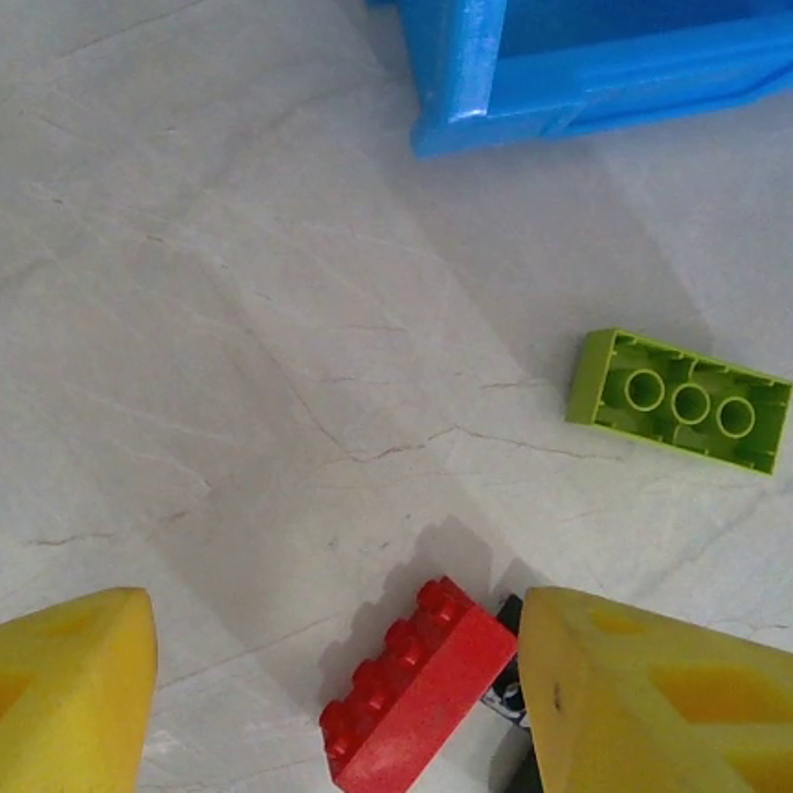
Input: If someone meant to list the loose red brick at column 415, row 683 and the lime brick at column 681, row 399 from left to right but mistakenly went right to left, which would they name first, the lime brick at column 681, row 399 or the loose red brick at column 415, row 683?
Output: the lime brick
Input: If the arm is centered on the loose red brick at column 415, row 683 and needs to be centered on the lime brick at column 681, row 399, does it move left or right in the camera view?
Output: right
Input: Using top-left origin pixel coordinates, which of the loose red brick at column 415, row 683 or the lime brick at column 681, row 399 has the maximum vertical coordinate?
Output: the loose red brick
